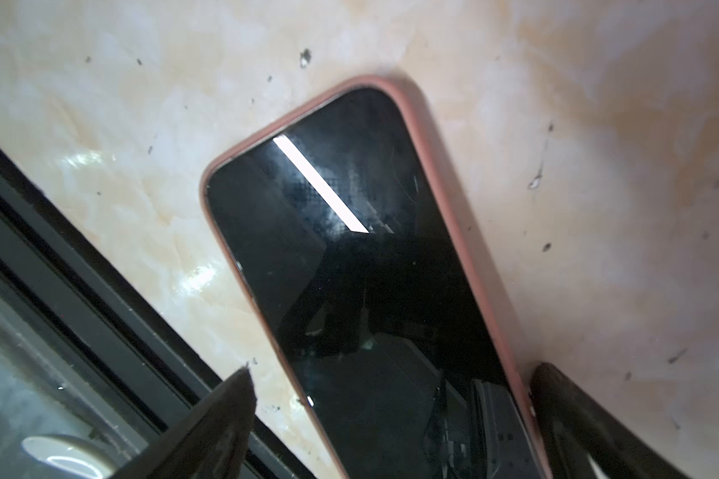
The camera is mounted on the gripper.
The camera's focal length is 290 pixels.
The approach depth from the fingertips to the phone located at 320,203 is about 19mm.
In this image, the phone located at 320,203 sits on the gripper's left.
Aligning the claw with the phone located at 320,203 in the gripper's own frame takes 21mm to the left and 52mm up.
